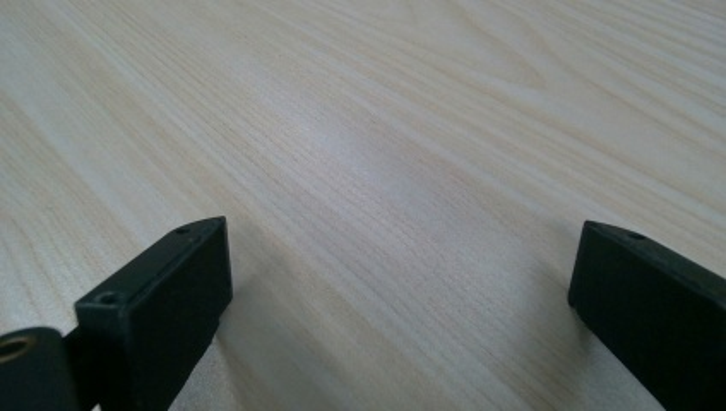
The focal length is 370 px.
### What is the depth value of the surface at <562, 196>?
0.114 metres

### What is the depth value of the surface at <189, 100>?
0.133 metres

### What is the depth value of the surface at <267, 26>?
0.149 metres

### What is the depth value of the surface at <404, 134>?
0.125 metres

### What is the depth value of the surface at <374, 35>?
0.146 metres

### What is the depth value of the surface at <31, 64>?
0.142 metres

